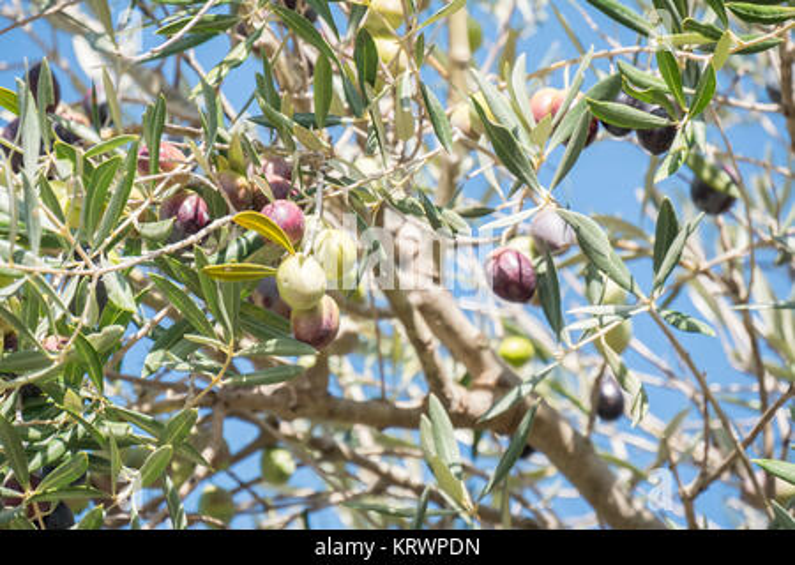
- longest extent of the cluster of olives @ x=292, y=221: 8.7 cm
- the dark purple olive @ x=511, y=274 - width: 2.0 cm
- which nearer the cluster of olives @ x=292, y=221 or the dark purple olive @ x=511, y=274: the cluster of olives
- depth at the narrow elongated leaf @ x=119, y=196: 52.8 cm
